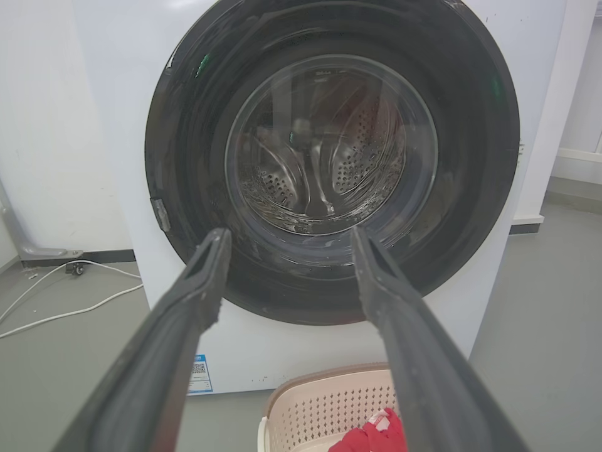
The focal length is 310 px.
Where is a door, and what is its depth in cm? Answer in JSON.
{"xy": [186, 157], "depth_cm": 39.9}
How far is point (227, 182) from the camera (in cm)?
45.3
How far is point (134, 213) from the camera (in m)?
0.446
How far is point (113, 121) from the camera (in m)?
0.394
